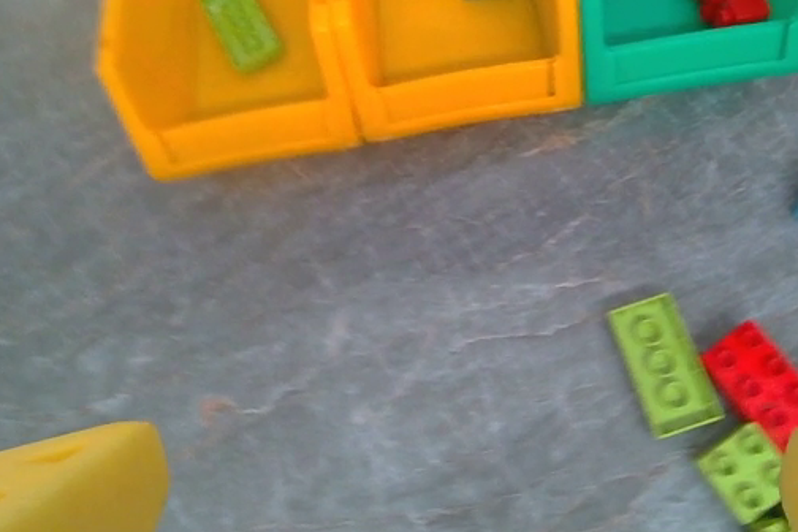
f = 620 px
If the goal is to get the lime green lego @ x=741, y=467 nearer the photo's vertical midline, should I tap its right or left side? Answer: right
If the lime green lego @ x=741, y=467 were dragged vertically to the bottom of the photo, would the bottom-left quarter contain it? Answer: no
